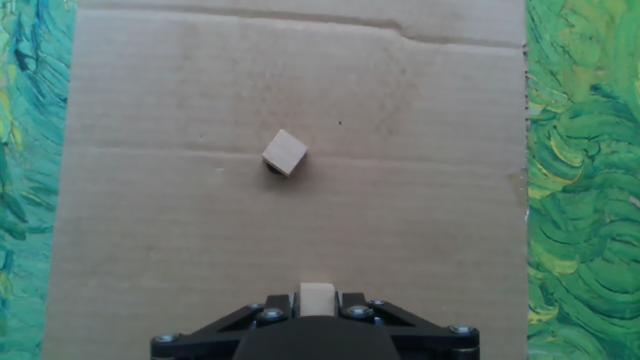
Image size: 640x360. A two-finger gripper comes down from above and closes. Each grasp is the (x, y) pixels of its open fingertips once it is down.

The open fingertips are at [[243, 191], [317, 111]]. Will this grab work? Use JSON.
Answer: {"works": true}

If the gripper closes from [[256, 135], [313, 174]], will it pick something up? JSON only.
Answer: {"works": true}

